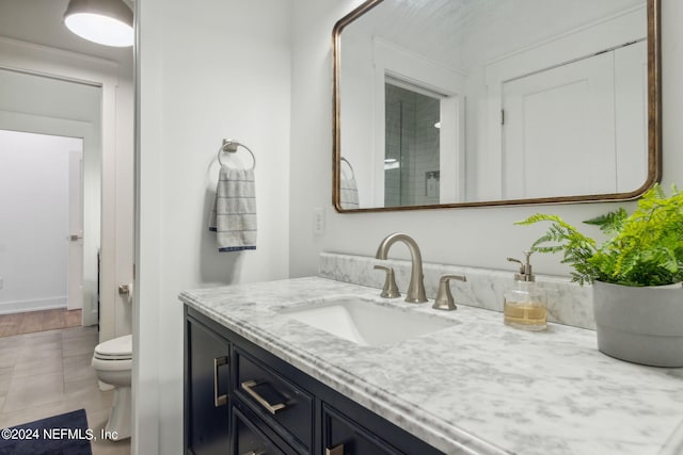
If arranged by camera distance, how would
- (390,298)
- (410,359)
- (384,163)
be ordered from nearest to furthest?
1. (410,359)
2. (390,298)
3. (384,163)

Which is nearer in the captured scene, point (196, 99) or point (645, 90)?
point (645, 90)

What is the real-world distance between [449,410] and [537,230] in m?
0.64

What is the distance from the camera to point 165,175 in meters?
1.45

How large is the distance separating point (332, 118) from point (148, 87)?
704 millimetres

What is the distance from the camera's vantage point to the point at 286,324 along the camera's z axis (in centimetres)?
86

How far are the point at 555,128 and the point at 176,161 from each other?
130 cm

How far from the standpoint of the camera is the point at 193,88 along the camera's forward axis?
60.0 inches

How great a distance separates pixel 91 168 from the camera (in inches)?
145

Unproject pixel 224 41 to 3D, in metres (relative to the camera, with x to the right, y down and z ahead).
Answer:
(-0.50, -0.80, 1.61)

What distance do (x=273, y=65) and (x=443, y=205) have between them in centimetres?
112

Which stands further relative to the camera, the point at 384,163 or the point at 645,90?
the point at 384,163

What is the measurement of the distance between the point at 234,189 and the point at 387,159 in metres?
0.63

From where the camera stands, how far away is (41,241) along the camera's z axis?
4273 mm

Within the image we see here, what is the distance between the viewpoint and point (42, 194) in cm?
426

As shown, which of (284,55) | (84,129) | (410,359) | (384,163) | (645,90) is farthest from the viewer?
(84,129)

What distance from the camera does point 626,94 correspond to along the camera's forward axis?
80 cm

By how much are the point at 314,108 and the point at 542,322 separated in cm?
127

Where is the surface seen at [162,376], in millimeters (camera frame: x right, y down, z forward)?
(-682, 570, 1438)

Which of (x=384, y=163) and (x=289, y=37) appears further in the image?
(x=289, y=37)

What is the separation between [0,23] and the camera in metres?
2.39

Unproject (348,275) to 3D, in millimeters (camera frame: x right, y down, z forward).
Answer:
(26, 183, 1439)

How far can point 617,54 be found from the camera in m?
0.81
